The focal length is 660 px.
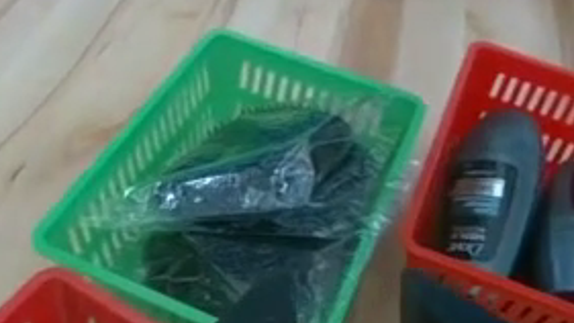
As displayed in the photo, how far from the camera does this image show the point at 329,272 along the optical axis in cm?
23.9

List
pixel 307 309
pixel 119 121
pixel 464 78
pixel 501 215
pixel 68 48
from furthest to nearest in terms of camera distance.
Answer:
pixel 68 48 → pixel 119 121 → pixel 464 78 → pixel 501 215 → pixel 307 309

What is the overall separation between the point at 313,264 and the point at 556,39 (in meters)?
0.315

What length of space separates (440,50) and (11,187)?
27.9 cm

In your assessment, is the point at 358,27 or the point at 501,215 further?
the point at 358,27

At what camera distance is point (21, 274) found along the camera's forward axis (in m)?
0.289

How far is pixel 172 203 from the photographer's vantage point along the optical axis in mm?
250

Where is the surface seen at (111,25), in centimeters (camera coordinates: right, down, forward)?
(-11.0, -8.5, 42.0)

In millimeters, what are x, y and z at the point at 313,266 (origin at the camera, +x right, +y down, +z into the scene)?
(10, 38, 240)

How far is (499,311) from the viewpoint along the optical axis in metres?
0.262

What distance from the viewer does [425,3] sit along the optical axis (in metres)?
0.481

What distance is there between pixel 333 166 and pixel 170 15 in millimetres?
212

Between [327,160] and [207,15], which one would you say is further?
[207,15]

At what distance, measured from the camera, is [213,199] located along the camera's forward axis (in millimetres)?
244

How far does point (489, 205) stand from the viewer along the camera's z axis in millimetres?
298

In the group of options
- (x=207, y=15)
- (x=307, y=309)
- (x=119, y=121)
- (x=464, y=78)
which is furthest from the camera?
(x=207, y=15)

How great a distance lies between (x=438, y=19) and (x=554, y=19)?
0.092m

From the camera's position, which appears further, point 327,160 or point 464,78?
point 464,78

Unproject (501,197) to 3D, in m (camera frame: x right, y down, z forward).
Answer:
(0.097, 0.016, 0.298)

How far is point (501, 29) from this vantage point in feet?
1.540

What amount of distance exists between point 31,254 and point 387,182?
0.162m

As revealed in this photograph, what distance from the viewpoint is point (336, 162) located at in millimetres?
277

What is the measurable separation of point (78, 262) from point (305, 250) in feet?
0.264
